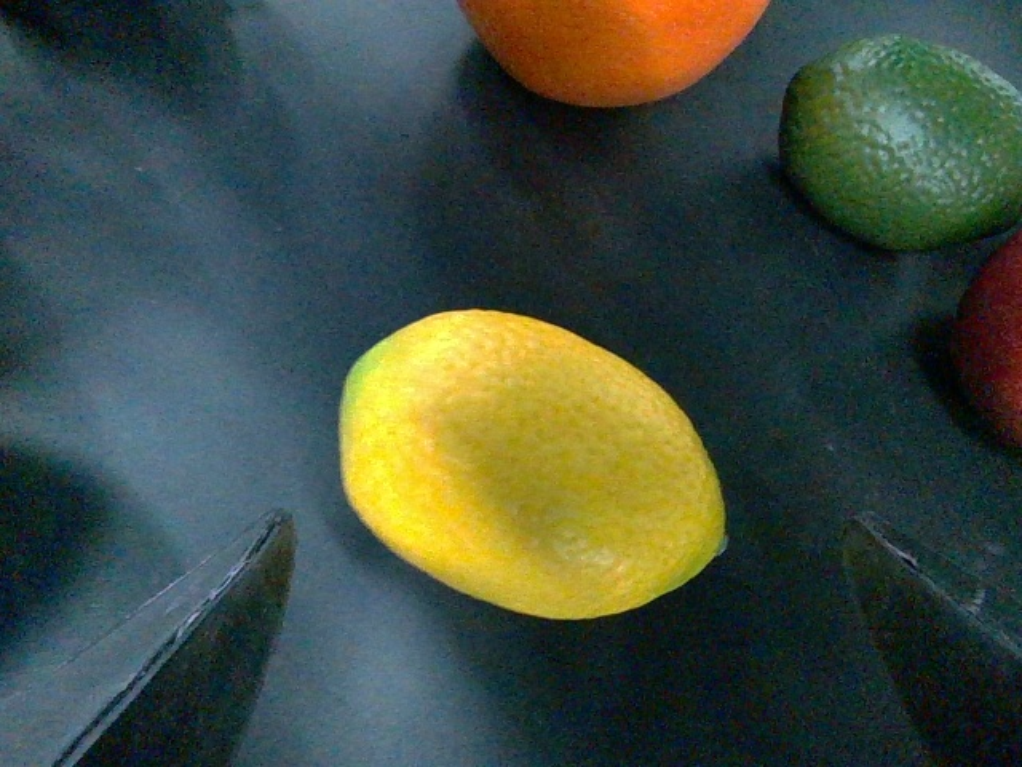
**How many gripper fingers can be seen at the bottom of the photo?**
Two gripper fingers can be seen.

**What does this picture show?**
A yellow lemon lies on a dark surface between two gripper fingers, with an orange fruit, a green fruit and a red rounded object partly in view near the edges.

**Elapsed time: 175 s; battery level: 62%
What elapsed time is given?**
175 s

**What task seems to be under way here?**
The gripper seems to be moving in to pick up the lemon.

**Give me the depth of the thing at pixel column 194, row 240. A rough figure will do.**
175 mm

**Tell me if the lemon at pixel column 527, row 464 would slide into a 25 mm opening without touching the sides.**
No

